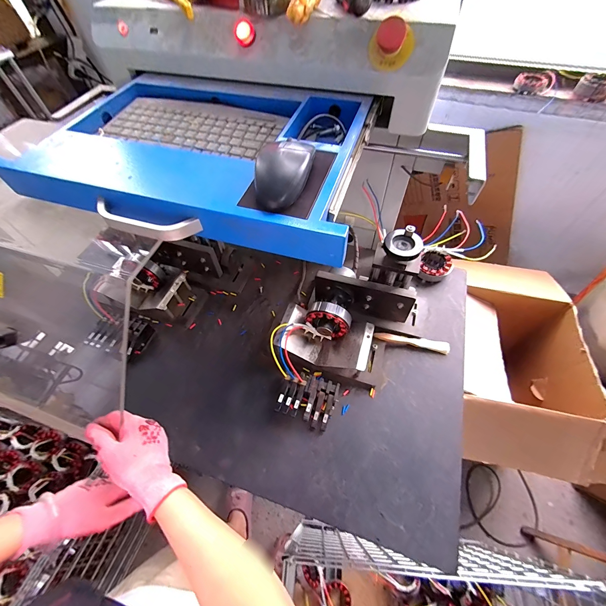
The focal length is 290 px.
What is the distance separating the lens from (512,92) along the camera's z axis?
92.4 cm

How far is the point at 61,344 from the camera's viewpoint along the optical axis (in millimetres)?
805

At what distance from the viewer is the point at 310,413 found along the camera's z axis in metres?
0.522

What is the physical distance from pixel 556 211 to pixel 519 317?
458 millimetres

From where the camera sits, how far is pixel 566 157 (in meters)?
0.994

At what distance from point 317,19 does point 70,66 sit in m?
1.676

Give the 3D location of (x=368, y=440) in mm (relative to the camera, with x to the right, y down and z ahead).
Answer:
(118, 248, 515)

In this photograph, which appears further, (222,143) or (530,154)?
(530,154)

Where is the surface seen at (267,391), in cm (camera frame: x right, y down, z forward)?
(-7.1, 17.4, 56.3)

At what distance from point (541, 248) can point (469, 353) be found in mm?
635

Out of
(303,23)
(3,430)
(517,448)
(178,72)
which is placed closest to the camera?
(303,23)

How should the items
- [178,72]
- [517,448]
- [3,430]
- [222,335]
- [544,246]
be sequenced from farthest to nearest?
[544,246] → [3,430] → [517,448] → [222,335] → [178,72]

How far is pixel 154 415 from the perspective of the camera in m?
0.552

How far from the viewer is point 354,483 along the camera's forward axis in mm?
481

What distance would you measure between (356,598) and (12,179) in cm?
129.6

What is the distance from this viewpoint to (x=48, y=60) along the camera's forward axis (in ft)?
4.418

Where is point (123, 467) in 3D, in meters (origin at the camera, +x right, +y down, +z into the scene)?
(-0.217, 0.199, 0.346)

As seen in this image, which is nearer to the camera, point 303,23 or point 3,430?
point 303,23

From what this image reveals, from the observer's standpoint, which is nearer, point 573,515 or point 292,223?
point 292,223

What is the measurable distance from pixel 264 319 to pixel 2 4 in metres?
1.926

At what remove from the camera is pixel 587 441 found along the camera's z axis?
783 mm

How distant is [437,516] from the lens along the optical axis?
452 mm

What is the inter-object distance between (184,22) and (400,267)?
520mm
